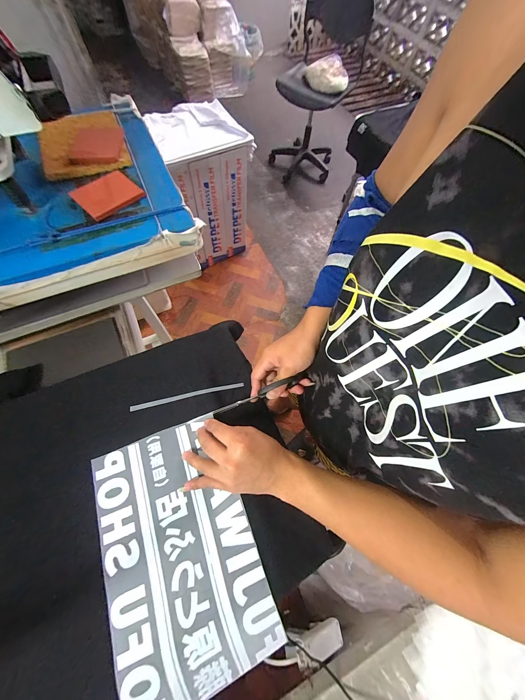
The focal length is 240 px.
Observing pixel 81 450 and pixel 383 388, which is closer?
pixel 383 388

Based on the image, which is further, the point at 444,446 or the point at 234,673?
the point at 234,673

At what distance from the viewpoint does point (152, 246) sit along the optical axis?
381mm

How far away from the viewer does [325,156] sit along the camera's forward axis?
222.9 centimetres

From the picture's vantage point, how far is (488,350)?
15.5 cm

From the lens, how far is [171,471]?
35.2 centimetres

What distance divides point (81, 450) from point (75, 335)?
0.295 meters

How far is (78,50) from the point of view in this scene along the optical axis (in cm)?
103.5

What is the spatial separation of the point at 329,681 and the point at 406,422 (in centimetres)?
47.9

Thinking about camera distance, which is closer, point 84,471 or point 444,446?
point 444,446

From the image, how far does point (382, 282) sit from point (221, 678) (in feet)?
1.571

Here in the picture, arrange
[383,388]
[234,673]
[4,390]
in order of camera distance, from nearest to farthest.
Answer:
[383,388], [234,673], [4,390]

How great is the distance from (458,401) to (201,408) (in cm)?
32.6

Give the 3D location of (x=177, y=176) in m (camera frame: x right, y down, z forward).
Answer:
(-0.387, -0.791, 1.101)

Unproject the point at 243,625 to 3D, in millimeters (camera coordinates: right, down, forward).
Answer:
(-23, 334, 293)

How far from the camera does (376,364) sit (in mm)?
246

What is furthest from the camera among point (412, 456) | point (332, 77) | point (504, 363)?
point (332, 77)

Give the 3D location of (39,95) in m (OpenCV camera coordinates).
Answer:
(-0.275, -0.314, 0.299)

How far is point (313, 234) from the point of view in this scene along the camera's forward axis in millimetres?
1941

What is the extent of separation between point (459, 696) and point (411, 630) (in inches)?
3.43

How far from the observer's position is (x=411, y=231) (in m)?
0.186

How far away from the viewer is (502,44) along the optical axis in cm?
14.1

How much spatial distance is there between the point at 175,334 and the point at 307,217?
1.444m
